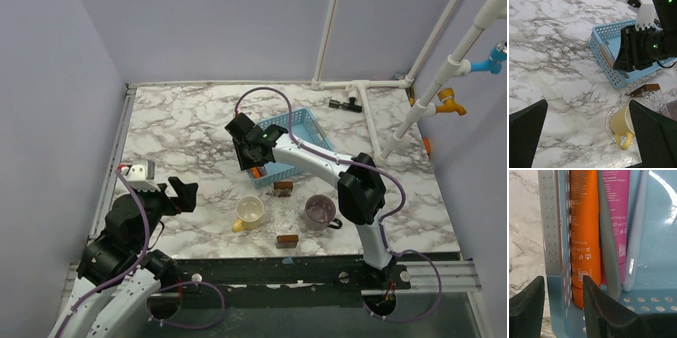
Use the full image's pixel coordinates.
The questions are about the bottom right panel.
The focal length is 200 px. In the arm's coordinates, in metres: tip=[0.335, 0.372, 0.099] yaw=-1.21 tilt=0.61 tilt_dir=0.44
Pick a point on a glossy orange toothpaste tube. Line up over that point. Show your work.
Glossy orange toothpaste tube: pixel (584, 227)
Where the gripper would land: (563, 280)
Offset right in the image ≈ 0.016 m
Offset up in the image ≈ 0.034 m
Image right, in the arm's axes = (cos(yaw), sin(yaw)) = (cos(-1.21), sin(-1.21)) = (0.353, -0.936)
Image up, in the arm's axes = (-sin(yaw), cos(yaw)) = (0.936, 0.353)
Move = offset right · image right + offset up · image up = 0.016 · (0.353, -0.936) + 0.034 · (0.936, 0.353) = (0.037, -0.003) m
Target = tip + move = (0.335, 0.372) + (0.037, -0.003) = (0.372, 0.369) m
Length of the move = √(0.037² + (-0.003)²) = 0.037 m
Lined up before moving (within 0.02 m)? 0.037 ≥ 0.02, so no
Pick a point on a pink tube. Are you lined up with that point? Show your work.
Pink tube: pixel (615, 177)
Where the gripper would land: (563, 280)
Offset right in the image ≈ 0.045 m
Offset up in the image ≈ 0.078 m
Image right, in the arm's axes = (cos(yaw), sin(yaw)) = (cos(-1.21), sin(-1.21)) = (0.353, -0.936)
Image up, in the arm's axes = (-sin(yaw), cos(yaw)) = (0.936, 0.353)
Move = offset right · image right + offset up · image up = 0.045 · (0.353, -0.936) + 0.078 · (0.936, 0.353) = (0.089, -0.015) m
Target = tip + move = (0.335, 0.372) + (0.089, -0.015) = (0.424, 0.357) m
Length of the move = √(0.089² + (-0.015)²) = 0.090 m
Lined up (within 0.02 m)? 0.090 ≥ 0.02, so no
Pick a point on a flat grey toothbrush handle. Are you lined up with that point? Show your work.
Flat grey toothbrush handle: pixel (608, 243)
Where the gripper would land: (563, 280)
Offset right in the image ≈ 0.038 m
Offset up in the image ≈ 0.020 m
Image right, in the arm's axes = (cos(yaw), sin(yaw)) = (cos(-1.21), sin(-1.21)) = (0.353, -0.936)
Image up, in the arm's axes = (-sin(yaw), cos(yaw)) = (0.936, 0.353)
Move = offset right · image right + offset up · image up = 0.038 · (0.353, -0.936) + 0.020 · (0.936, 0.353) = (0.032, -0.029) m
Target = tip + move = (0.335, 0.372) + (0.032, -0.029) = (0.367, 0.343) m
Length of the move = √(0.032² + (-0.029)²) = 0.043 m
Lined up (within 0.02 m)? 0.043 ≥ 0.02, so no
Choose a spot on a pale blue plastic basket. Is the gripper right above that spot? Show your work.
Pale blue plastic basket: pixel (670, 301)
Where the gripper would land: (563, 280)
Offset right in the image ≈ 0.109 m
Offset up in the image ≈ -0.049 m
Image right, in the arm's axes = (cos(yaw), sin(yaw)) = (cos(-1.21), sin(-1.21)) = (0.353, -0.936)
Image up, in the arm's axes = (-sin(yaw), cos(yaw)) = (0.936, 0.353)
Move = offset right · image right + offset up · image up = 0.109 · (0.353, -0.936) + (-0.049) · (0.936, 0.353) = (-0.007, -0.119) m
Target = tip + move = (0.335, 0.372) + (-0.007, -0.119) = (0.328, 0.253) m
Length of the move = √((-0.007)² + (-0.119)²) = 0.119 m
Lined up (within 0.02 m)? 0.119 ≥ 0.02, so no
